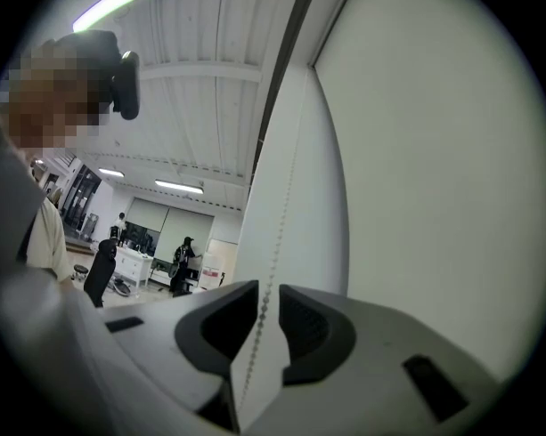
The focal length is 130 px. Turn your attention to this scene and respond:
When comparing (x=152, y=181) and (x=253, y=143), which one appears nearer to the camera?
(x=253, y=143)

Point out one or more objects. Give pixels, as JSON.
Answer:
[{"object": "chain", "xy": [282, 222]}]

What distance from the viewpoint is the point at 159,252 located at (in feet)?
10.20

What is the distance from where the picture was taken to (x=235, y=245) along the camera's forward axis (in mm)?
3403

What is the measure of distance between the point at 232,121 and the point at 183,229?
3344 mm

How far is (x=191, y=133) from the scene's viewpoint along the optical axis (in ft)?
4.96

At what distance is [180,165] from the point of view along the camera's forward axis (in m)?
2.20

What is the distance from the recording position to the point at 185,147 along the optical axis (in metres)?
1.77

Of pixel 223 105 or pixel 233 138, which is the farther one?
pixel 233 138

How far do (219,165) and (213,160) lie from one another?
145 mm

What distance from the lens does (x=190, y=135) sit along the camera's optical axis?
5.115ft

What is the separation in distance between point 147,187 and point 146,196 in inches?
18.04

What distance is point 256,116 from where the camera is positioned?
3.612 feet

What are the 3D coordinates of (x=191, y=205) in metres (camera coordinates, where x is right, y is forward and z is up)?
(-2.409, 3.626, 0.379)

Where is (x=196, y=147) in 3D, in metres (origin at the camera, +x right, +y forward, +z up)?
(-1.182, 1.765, 1.095)

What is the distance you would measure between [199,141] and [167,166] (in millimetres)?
1106

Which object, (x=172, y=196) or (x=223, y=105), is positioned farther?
(x=172, y=196)

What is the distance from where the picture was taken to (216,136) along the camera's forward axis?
1.57m
